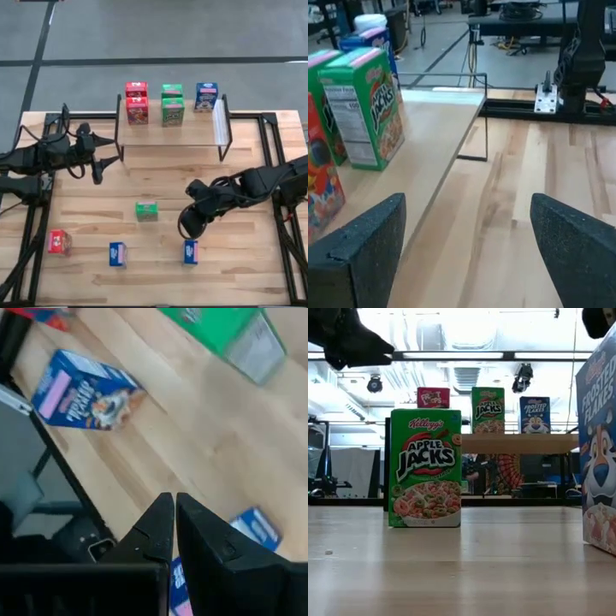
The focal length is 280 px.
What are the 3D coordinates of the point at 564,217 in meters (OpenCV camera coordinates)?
(0.031, 0.019, 0.084)

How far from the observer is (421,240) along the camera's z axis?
0.41 m

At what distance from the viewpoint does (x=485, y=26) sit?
1042mm

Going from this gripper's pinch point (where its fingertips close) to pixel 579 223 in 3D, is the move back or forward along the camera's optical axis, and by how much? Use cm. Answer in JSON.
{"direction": "back", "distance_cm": 2.9}

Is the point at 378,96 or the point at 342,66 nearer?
the point at 342,66

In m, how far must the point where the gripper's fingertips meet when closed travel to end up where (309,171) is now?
0.17

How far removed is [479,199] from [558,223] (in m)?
0.40

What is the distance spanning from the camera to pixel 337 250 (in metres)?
0.06

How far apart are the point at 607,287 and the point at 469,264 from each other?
13.20 inches

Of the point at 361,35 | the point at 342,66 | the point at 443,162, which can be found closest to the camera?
the point at 342,66

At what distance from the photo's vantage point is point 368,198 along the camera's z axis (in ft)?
0.93

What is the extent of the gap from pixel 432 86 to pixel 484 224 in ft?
8.41

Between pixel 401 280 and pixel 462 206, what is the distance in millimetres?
154

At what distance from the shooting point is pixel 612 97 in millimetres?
741

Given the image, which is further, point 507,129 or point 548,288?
point 507,129

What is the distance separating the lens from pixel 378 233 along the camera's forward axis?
7.3 cm

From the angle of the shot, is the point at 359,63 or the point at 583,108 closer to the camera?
the point at 359,63

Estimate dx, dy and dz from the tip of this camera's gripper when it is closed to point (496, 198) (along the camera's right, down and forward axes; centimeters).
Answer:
(5.6, 5.5, 37.0)

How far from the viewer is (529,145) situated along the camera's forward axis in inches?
23.63

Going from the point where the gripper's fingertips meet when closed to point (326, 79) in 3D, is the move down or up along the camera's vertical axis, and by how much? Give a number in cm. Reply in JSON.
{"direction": "up", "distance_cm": 9.3}

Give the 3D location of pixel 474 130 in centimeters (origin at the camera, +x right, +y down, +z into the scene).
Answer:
(2.8, -5.6, 66.5)

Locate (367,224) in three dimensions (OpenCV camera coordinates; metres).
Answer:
(-0.026, 0.020, 0.075)

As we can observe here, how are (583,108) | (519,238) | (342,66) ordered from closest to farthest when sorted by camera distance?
(342,66) → (519,238) → (583,108)

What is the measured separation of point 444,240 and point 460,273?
60mm

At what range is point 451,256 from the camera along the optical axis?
1.273ft

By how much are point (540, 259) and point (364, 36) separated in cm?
38.3

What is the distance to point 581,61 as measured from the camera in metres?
0.58
